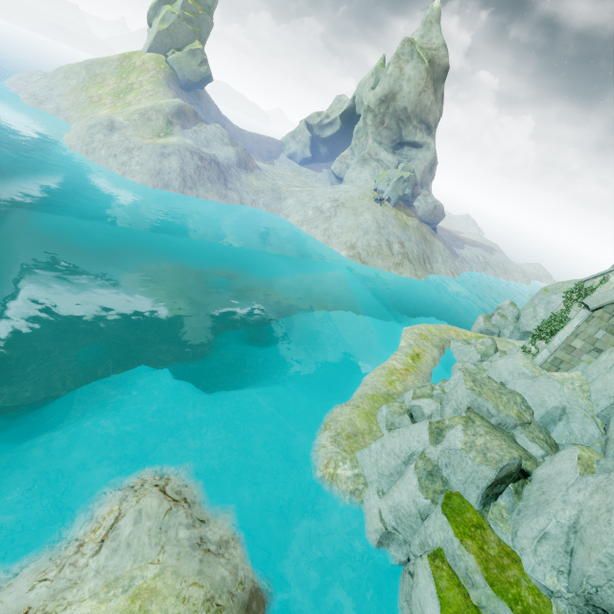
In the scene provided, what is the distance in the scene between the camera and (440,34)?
4662 centimetres

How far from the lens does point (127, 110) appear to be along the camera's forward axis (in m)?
39.8

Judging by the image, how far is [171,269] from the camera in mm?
30562

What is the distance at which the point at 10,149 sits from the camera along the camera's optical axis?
122 ft

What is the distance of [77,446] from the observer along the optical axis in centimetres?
1070

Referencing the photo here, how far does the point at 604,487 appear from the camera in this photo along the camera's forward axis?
7961mm

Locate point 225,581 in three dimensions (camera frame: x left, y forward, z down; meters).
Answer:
(2.11, 8.00, 7.16)

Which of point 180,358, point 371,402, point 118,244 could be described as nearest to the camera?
point 371,402

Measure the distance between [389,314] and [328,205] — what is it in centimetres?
1747

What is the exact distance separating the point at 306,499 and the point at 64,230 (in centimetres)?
3017

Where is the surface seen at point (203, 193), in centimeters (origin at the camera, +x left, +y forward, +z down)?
(1246, 3709, -1374)

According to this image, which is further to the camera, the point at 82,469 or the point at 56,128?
the point at 56,128

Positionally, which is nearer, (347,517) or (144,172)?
(347,517)

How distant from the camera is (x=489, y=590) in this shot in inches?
321

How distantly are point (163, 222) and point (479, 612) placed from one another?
35.3m

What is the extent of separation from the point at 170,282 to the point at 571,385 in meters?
30.4

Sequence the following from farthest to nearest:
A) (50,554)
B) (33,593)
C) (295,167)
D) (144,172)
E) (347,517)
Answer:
1. (295,167)
2. (144,172)
3. (347,517)
4. (50,554)
5. (33,593)

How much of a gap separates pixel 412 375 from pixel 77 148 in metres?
42.7

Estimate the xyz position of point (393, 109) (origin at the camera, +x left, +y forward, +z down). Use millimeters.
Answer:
(-13584, 48031, -30845)

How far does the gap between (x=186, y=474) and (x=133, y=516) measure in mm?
2257

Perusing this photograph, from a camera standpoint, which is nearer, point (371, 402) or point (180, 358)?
point (371, 402)

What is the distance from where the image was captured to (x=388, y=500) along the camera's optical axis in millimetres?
11031

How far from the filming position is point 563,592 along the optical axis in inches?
314
